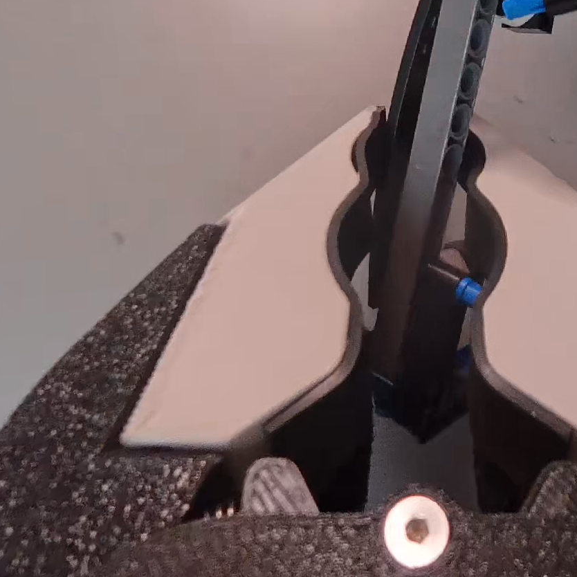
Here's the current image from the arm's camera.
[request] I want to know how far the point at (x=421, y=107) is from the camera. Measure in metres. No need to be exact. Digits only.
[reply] 0.10
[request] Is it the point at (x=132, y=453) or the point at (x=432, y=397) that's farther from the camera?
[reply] point at (x=432, y=397)
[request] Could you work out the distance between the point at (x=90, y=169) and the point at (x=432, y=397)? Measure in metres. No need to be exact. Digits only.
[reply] 0.12
